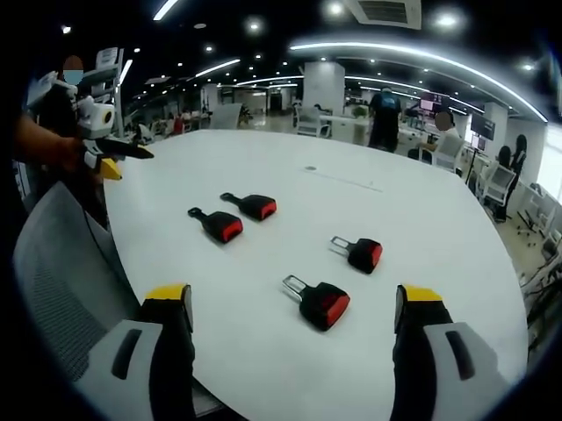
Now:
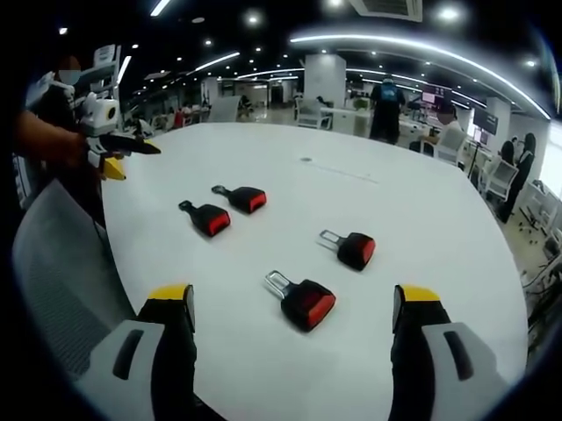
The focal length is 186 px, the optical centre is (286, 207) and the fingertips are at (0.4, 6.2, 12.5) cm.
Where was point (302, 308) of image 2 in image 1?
[321, 309]
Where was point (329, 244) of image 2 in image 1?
[340, 249]
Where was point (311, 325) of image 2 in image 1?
[328, 325]
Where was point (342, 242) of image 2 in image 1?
[351, 247]
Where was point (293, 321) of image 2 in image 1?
[311, 321]
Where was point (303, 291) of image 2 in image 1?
[320, 293]
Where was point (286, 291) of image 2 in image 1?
[303, 294]
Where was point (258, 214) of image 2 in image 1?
[269, 221]
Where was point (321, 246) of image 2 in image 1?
[332, 251]
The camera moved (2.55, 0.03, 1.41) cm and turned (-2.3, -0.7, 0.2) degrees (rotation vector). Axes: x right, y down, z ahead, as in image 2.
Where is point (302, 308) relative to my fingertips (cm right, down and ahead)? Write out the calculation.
Match in image 1: (321, 309)
Lens distortion: too large to triangulate
Depth by eye ≈ 17.9 cm
Right of the camera ≈ 1.7 cm
Down from the camera ≈ 11.1 cm
From the fingertips = (right, down, depth) − fingertips = (1.7, 11.1, 17.9) − (0.4, 6.2, 12.5) = (1.3, 4.9, 5.4) cm
Between the fingers? no
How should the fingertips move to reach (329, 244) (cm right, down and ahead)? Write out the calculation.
Match in image 1: (340, 249)
Lens distortion: too large to triangulate
Depth by eye ≈ 30.5 cm
Right of the camera ≈ 7.4 cm
Down from the camera ≈ 6.3 cm
From the fingertips = (right, down, depth) − fingertips = (7.4, 6.3, 30.5) − (0.4, 6.2, 12.5) = (7.0, 0.1, 18.0) cm
Between the fingers? no
